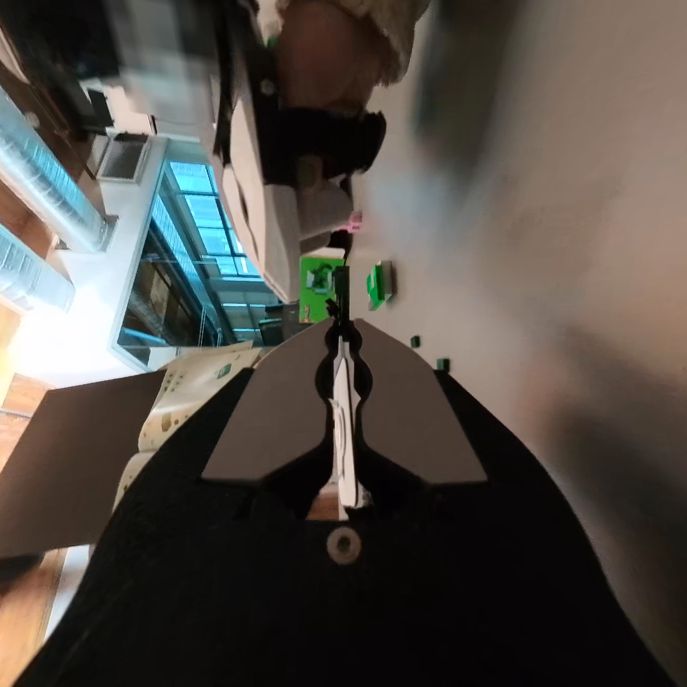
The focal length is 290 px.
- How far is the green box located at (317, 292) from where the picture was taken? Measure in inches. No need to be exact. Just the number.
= 23
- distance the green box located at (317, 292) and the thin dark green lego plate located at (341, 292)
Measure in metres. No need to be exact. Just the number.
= 0.47
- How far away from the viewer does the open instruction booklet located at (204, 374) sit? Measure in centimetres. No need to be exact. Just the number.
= 53
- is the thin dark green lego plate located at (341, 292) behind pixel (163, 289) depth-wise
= no
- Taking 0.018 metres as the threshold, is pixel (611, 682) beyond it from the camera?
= yes
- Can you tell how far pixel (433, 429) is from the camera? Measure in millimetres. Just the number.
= 75
